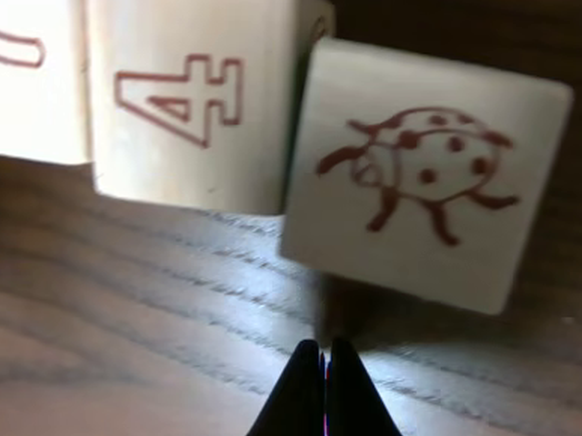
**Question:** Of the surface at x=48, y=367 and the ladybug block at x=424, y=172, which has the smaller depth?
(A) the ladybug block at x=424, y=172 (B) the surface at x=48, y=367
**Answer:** A

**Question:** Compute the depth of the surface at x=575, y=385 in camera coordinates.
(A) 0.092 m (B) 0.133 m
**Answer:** A

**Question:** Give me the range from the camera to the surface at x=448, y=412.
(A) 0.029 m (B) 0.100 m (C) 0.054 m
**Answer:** B

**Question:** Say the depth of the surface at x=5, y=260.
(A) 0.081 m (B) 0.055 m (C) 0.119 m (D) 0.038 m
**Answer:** C

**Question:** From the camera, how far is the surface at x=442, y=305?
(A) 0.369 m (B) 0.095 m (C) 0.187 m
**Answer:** B

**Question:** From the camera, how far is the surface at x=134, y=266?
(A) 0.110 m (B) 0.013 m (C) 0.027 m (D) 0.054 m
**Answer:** A

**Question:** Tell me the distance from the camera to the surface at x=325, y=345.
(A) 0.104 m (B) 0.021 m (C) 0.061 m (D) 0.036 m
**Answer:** A

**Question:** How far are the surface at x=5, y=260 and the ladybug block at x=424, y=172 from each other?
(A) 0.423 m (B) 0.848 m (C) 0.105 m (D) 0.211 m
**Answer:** C

